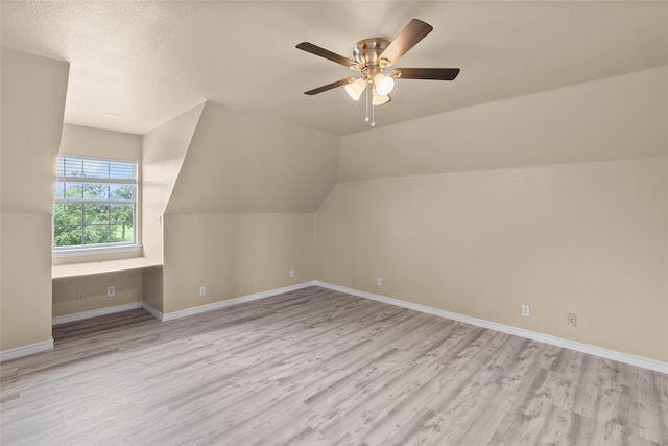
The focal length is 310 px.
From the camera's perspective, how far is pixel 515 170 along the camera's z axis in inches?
143

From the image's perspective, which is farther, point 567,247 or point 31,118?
point 567,247

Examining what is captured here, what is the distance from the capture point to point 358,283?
207 inches

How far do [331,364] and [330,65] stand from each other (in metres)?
2.60

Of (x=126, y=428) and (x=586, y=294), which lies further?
(x=586, y=294)

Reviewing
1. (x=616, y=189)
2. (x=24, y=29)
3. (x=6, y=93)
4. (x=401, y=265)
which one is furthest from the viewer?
(x=401, y=265)

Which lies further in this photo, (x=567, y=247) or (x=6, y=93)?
(x=567, y=247)

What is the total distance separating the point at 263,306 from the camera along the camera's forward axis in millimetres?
4656

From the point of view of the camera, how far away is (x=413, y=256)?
4.56 m

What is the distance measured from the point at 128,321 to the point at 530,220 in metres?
5.02

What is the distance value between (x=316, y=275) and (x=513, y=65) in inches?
178

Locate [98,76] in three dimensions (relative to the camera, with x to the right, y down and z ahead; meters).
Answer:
(-1.97, -1.22, 2.62)

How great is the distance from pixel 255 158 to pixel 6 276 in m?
2.74

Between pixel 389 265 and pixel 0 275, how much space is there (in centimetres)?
439

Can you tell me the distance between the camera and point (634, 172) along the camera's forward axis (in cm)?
295

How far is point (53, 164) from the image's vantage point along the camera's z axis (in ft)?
9.59

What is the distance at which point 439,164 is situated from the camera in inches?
163

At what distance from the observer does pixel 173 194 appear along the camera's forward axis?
3869mm

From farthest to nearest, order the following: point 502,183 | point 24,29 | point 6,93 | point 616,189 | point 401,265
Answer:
point 401,265, point 502,183, point 616,189, point 6,93, point 24,29

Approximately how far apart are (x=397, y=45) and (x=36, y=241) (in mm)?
3720

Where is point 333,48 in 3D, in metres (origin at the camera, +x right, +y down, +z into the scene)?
(0.00, -1.21, 2.18)

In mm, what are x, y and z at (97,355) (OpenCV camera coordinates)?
(-2317, 1299, 3076)

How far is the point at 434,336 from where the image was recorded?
11.8ft
